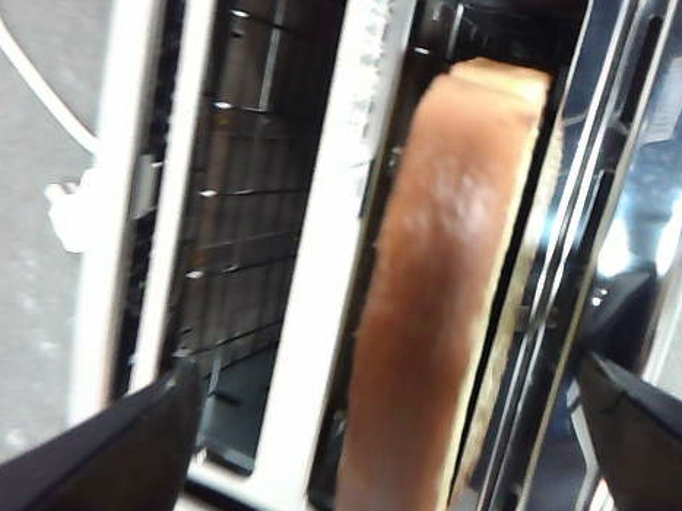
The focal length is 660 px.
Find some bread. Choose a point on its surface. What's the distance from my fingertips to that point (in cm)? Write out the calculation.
Where the fingertips would meet: pixel (393, 378), depth ~ 13.3 cm
Bread: pixel (446, 229), depth ~ 10.3 cm
Ahead = object depth - fingertip depth = 10.3 - 13.3 = -3.0 cm
Right of the fingertips ~ 0.8 cm
Down from the fingertips ~ -2.9 cm
Straight-line distance = sqrt(ahead**2 + right**2 + down**2) = sqrt((-3.0)**2 + 0.8**2 + (-2.9)**2) = 4.2 cm
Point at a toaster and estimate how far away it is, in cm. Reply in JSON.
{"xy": [284, 31], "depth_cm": 19.7}
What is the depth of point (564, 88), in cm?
13.6
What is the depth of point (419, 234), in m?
0.105
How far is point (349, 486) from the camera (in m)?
0.121
